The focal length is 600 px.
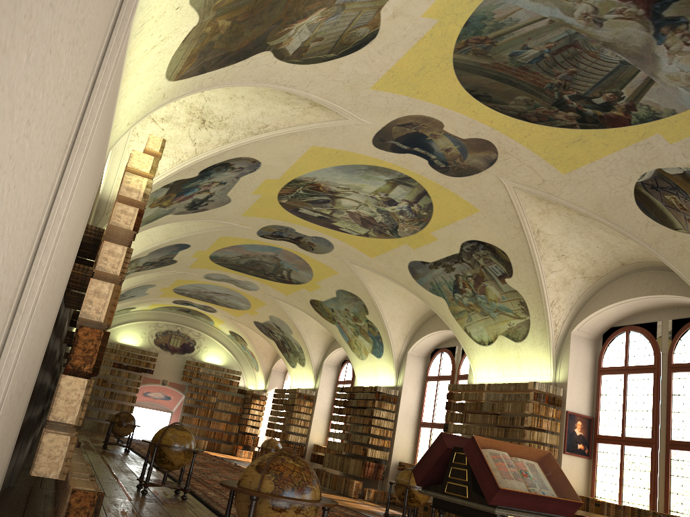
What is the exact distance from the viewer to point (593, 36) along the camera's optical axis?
822 centimetres

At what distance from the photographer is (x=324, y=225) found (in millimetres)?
17175

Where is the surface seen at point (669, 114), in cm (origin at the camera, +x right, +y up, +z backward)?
(498, 240, -917)

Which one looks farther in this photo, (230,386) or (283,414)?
(230,386)

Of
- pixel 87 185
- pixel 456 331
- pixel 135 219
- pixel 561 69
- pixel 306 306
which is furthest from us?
pixel 306 306

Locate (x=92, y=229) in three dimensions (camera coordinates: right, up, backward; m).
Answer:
(-3.00, 0.48, -7.10)

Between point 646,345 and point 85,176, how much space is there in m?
13.2

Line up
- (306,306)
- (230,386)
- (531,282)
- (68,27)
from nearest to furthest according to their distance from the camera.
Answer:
(68,27) → (531,282) → (306,306) → (230,386)

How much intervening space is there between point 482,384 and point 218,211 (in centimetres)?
841

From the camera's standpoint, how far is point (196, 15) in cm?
557

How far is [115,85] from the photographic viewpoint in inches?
174

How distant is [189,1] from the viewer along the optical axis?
16.9ft

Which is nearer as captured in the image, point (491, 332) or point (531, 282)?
point (531, 282)

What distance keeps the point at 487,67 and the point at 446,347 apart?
1353cm

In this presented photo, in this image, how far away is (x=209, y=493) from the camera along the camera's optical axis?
44.0 ft

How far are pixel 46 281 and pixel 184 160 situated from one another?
7836 mm

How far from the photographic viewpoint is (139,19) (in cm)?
441

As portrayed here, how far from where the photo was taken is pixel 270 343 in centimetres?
3235

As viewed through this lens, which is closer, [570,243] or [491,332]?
[570,243]

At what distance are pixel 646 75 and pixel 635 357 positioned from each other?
25.0 feet

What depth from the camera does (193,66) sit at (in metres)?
6.82

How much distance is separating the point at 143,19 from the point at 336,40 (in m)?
4.03

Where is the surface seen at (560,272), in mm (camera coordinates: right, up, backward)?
(5107, -44, -14128)
